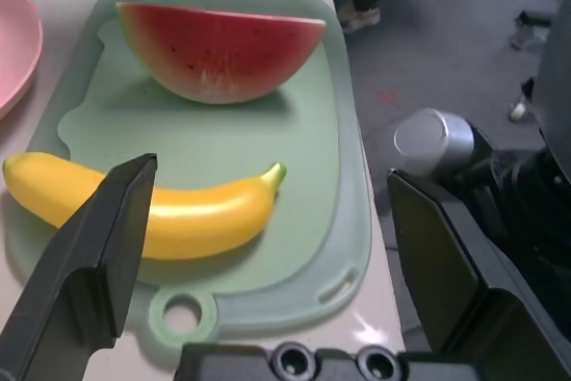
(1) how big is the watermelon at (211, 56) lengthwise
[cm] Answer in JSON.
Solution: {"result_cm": 11.0}
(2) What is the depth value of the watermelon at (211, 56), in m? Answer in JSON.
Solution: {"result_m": 0.264}
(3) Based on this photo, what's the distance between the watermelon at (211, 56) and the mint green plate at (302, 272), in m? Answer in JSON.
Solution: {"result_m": 0.143}
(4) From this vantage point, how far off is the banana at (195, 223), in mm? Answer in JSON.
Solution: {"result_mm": 204}
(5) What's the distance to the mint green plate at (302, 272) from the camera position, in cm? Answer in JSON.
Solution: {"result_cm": 23.0}
